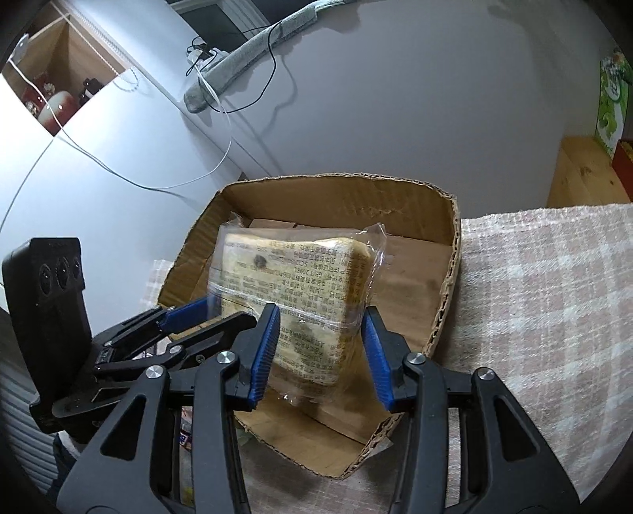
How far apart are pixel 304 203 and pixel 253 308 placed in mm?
113

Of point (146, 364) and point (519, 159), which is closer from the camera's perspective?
point (146, 364)

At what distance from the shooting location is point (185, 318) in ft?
0.522

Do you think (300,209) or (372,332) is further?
(300,209)

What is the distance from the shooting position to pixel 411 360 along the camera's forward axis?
7.6 centimetres

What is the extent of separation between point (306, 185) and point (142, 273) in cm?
47.3

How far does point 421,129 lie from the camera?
1.604 feet

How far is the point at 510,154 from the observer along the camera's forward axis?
1.495 ft

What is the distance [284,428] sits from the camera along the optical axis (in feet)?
0.397

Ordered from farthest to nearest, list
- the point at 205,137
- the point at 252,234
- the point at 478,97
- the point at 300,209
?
1. the point at 205,137
2. the point at 478,97
3. the point at 300,209
4. the point at 252,234

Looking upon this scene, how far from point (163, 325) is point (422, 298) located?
0.189 meters

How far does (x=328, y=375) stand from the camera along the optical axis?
0.386ft

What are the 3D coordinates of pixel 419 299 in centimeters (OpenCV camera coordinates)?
(7.0, 3.5, 15.7)

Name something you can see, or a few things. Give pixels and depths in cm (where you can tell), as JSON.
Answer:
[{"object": "checked cloth", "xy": [546, 316]}, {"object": "bread pack", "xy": [301, 301], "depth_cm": 12.7}, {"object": "box", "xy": [447, 285], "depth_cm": 9.6}]

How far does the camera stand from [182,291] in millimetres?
253

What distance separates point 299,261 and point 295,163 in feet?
1.997

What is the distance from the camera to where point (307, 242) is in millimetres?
131

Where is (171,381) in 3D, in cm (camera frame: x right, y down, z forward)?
(-5.2, 4.7, 6.6)
